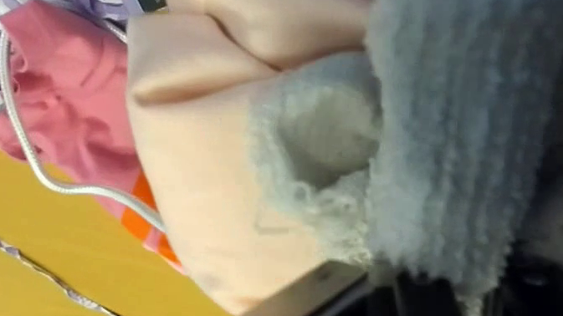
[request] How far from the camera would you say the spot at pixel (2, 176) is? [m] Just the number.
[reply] 0.526
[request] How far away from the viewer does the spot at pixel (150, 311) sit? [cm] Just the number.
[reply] 62.9
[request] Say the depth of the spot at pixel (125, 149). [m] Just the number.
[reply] 0.395
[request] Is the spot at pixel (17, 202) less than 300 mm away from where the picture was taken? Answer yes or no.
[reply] no
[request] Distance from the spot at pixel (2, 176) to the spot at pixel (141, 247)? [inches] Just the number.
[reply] 4.9
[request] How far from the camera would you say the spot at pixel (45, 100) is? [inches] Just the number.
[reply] 15.6
